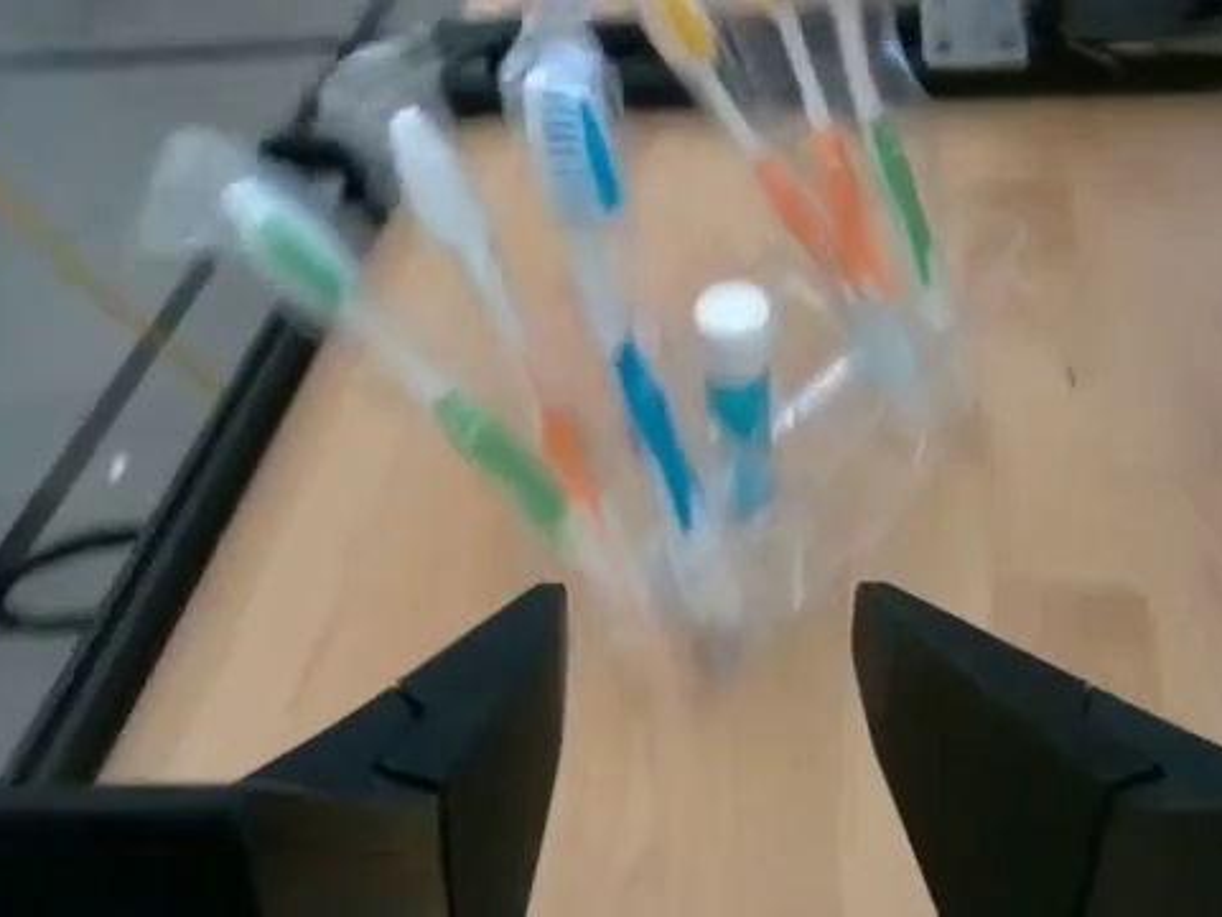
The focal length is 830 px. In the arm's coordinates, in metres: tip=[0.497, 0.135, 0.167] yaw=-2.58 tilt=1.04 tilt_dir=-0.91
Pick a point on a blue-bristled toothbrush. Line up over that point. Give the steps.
Blue-bristled toothbrush: at (563, 98)
Spot straight below the gripper: (759, 888)
Gap right in the picture ≈ -0.021 m
Gap up in the picture ≈ 0.108 m
Picture right, in the arm's axes = (cos(yaw), sin(yaw)) = (cos(-2.58), sin(-2.58)) = (-0.846, -0.533)
Picture up, in the arm's axes = (-sin(yaw), cos(yaw)) = (0.533, -0.846)
Move = gap right × picture right + gap up × picture up = -0.021 × (-0.846, -0.533) + 0.108 × (0.533, -0.846) = (0.075, -0.080) m
New position = tip + move = (0.497, 0.135) + (0.075, -0.080) = (0.572, 0.055) m
Length of the move = √(0.075² + (-0.080)²) = 0.110 m
Lined up already (within 0.02 m)? 0.110 ≥ 0.02, so no
